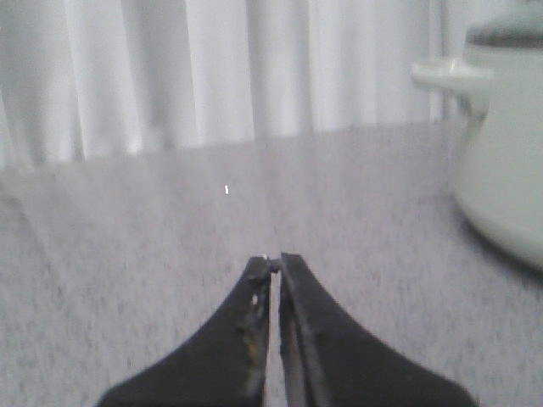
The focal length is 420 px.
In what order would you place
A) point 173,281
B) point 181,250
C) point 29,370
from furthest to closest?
1. point 181,250
2. point 173,281
3. point 29,370

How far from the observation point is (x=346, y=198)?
414 mm

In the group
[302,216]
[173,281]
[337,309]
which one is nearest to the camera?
[337,309]

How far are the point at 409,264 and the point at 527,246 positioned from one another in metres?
0.075

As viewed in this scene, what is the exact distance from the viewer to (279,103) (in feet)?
2.172

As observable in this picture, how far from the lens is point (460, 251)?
0.990 feet

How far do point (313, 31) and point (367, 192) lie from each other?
0.311 metres

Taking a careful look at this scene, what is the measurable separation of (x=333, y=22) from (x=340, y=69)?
6.8cm

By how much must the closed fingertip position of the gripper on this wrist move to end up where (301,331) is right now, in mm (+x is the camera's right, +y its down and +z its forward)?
(6, -7, -42)

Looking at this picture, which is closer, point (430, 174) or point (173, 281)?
point (173, 281)

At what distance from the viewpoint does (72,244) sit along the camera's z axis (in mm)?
391

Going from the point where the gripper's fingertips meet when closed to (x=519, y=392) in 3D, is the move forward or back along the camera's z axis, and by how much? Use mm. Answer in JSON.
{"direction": "forward", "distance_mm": 75}

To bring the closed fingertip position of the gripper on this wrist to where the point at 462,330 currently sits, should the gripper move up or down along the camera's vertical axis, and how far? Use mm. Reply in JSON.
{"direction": "down", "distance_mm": 45}

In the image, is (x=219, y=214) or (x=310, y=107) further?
(x=310, y=107)

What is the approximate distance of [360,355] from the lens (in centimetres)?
6.6

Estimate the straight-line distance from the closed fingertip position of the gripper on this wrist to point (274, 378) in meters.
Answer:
0.120

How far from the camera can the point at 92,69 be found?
62.7 cm

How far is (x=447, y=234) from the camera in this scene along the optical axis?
0.325 meters

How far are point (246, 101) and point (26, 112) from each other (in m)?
0.345

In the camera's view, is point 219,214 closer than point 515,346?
No

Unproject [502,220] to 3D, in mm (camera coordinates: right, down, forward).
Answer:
(138, 20, 253)

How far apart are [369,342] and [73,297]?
291 millimetres

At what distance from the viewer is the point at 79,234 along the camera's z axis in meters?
0.410

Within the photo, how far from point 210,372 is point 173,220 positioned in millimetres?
363

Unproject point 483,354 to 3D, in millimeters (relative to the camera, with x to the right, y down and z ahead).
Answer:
(106, 85, 213)

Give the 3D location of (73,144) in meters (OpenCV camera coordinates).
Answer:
(-0.322, -0.068, 0.683)

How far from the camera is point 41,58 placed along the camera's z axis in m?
0.635
